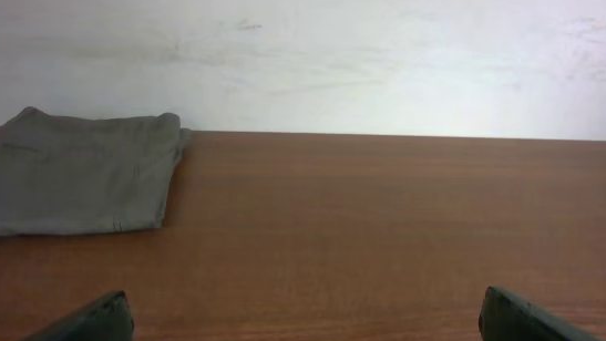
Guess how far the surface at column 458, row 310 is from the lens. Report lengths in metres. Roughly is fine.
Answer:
0.31 metres.
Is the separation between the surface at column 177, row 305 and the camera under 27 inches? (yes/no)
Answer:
Yes.
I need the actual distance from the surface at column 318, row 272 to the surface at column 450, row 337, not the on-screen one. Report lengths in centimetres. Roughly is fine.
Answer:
12 centimetres.
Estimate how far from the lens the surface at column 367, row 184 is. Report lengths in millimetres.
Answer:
491 millimetres.
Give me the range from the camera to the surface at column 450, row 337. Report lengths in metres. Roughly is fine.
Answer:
0.28 metres.
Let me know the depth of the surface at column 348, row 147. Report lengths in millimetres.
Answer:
594 millimetres.
